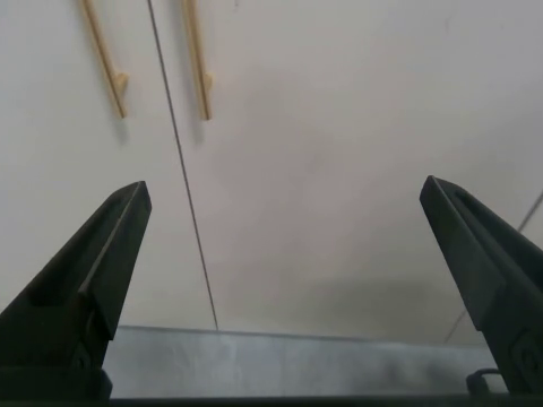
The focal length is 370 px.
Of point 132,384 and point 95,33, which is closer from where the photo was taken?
point 95,33

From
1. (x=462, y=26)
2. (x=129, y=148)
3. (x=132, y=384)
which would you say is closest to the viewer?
(x=462, y=26)

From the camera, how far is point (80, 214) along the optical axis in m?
0.43

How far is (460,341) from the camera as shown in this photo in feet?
2.09

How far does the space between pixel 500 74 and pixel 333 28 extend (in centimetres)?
14.4

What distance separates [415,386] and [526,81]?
0.59m

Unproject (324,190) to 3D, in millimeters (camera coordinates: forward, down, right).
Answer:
(396, -14, 56)

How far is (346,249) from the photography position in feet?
1.53

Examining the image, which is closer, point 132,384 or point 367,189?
point 367,189

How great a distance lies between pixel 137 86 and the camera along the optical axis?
31.6 centimetres

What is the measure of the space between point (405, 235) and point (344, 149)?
0.505ft

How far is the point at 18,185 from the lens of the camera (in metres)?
0.40

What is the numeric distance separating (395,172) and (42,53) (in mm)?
338

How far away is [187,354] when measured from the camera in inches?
28.69

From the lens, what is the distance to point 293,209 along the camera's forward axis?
417mm

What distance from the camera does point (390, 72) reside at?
0.994 feet

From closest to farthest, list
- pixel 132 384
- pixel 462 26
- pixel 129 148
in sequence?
pixel 462 26 → pixel 129 148 → pixel 132 384

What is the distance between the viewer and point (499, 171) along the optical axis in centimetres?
37.1

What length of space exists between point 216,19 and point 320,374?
2.129 ft

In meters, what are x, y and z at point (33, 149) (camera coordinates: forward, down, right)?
(0.368, -0.055, -0.245)

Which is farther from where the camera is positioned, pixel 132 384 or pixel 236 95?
pixel 132 384

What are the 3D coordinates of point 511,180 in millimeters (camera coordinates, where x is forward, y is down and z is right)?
(379, -24, 245)

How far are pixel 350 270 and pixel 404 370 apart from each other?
34.8 cm
